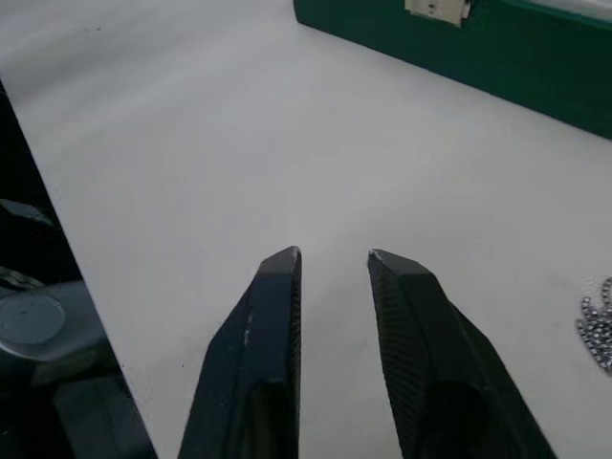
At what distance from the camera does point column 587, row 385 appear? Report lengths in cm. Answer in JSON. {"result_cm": 14.4}
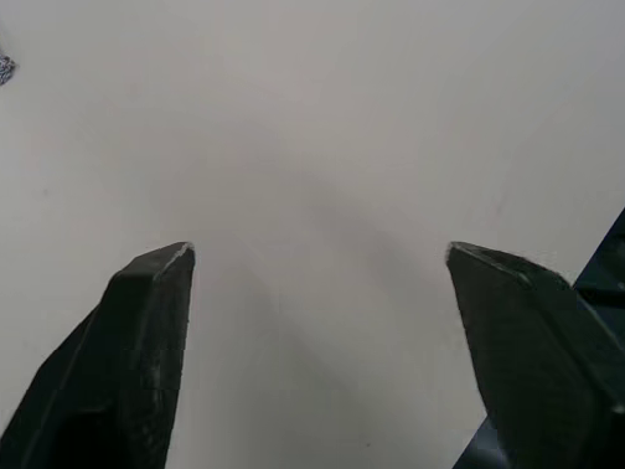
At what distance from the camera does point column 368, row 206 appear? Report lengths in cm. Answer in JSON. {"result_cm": 17.5}
